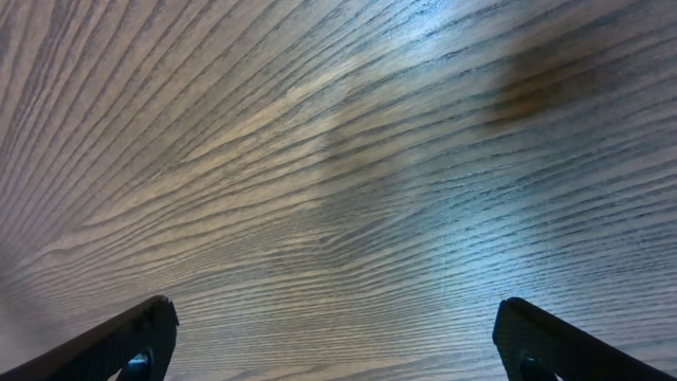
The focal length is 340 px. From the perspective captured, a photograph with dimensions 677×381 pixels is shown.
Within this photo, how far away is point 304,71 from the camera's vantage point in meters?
0.15

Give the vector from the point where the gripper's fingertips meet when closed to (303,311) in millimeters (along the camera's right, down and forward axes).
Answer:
(-20, 43, 123)

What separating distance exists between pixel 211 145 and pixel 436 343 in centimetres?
16.5

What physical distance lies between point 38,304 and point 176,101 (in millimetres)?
355

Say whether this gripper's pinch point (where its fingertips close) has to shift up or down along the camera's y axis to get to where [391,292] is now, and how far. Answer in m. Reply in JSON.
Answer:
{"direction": "down", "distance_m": 0.021}

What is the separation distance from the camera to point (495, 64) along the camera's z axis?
0.12m

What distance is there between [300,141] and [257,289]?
0.370 feet

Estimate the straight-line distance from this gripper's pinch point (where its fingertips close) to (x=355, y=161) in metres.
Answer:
0.08

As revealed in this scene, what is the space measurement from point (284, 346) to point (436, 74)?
205 millimetres

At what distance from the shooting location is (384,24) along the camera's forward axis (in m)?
0.13

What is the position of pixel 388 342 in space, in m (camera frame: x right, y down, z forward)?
(0.032, 0.091, 0.203)

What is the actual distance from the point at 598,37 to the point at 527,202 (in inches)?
2.43

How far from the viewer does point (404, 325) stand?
19.2 centimetres

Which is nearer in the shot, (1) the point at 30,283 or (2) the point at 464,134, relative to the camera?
(2) the point at 464,134

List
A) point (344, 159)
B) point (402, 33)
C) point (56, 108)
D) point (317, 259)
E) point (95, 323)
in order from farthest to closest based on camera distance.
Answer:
point (95, 323) → point (56, 108) → point (317, 259) → point (344, 159) → point (402, 33)

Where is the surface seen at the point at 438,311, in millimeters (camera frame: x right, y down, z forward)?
(54, 64, 179)

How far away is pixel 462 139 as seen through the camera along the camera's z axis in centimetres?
13.6

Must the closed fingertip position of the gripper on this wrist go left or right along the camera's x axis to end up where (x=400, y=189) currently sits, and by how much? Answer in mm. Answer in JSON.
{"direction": "right", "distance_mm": 30}

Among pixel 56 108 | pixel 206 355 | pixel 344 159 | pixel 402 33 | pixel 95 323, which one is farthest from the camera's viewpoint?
pixel 95 323

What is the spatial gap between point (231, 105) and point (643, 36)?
0.523 ft

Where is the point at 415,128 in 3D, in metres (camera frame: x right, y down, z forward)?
(0.033, -0.025, 0.141)

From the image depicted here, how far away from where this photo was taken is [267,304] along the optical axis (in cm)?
22.8

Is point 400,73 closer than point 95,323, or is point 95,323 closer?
point 400,73

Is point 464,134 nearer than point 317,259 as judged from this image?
Yes

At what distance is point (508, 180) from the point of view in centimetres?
13.7

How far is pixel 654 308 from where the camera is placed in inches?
5.43

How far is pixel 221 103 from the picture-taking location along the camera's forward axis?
17.0cm
